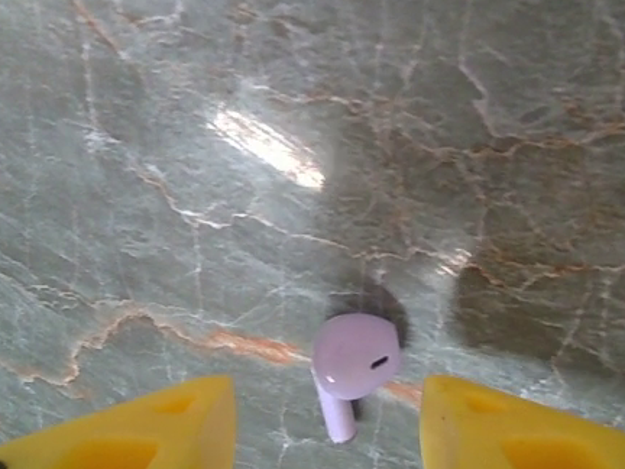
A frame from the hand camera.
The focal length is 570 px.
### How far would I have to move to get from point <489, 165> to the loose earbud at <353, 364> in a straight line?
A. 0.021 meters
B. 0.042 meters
B

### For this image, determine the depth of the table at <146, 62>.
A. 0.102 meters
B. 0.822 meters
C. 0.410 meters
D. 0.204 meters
A

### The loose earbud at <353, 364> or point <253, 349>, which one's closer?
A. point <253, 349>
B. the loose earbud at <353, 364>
B

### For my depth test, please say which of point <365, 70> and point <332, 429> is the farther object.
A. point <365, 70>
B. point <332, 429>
B

